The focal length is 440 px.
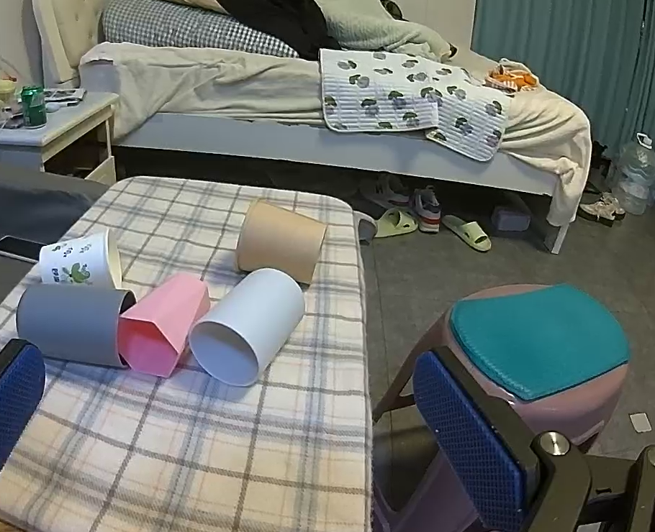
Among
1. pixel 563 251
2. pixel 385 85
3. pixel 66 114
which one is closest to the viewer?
pixel 66 114

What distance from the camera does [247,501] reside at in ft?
0.933

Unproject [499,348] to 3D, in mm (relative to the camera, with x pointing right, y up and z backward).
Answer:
(219, -106, -527)

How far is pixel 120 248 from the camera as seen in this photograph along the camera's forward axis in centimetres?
51.2

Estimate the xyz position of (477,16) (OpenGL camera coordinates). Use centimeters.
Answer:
(108.0, 157.7, -249.7)

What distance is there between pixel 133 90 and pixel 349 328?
1281 mm

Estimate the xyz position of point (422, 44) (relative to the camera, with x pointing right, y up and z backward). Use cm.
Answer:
(41.8, 86.0, -159.5)

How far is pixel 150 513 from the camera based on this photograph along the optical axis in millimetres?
258

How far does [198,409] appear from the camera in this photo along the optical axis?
1.131 feet

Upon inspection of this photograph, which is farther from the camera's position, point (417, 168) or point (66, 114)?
point (417, 168)

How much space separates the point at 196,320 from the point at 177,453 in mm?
125

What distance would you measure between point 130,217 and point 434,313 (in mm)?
968

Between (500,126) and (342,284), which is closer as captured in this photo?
(342,284)

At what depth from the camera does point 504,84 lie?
147.5 centimetres

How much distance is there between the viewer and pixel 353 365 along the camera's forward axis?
1.366ft

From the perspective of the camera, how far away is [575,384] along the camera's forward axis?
0.490 meters

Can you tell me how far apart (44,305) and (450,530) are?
599mm

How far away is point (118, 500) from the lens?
0.258m

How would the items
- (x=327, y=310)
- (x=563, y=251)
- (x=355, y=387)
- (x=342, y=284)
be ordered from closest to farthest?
(x=355, y=387) < (x=327, y=310) < (x=342, y=284) < (x=563, y=251)

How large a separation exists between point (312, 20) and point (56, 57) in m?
0.971

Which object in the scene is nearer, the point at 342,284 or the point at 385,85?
the point at 342,284

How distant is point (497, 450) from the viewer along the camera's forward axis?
0.080m

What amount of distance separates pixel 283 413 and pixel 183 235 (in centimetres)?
30.1
